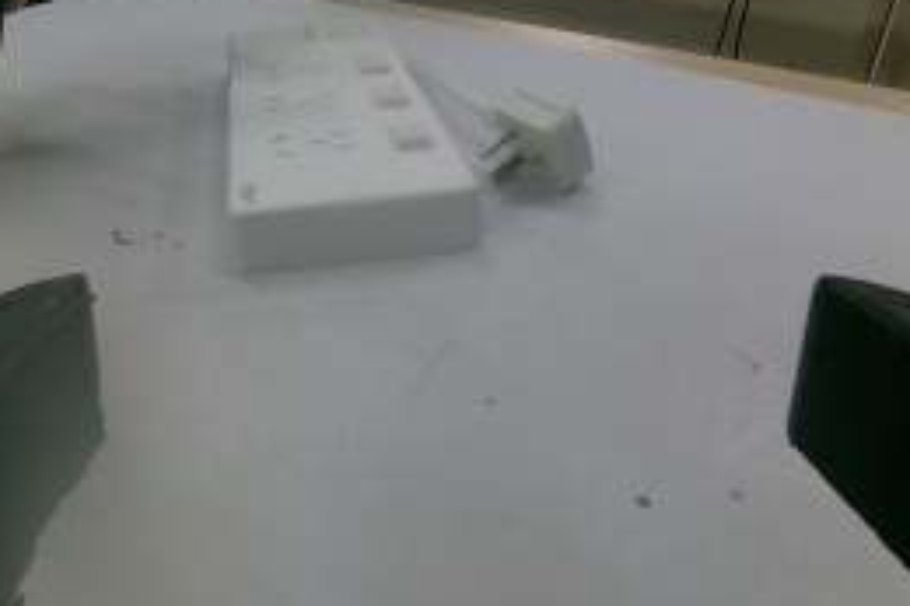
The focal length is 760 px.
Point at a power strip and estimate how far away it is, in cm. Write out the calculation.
Location: (351, 176)
Opposite edges: (230, 153), (446, 133)
Span in the image = sqrt((446 - 230)^2 + (153 - 133)^2) = 217 px
Actual span ≈ 8.3 cm
Distance from the camera = focal length * actual span / span in the image = 760 * 8.3 / 217 = 29.1 cm
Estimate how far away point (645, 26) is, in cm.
147.4
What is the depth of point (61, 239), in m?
0.284
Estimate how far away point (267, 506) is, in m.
0.177
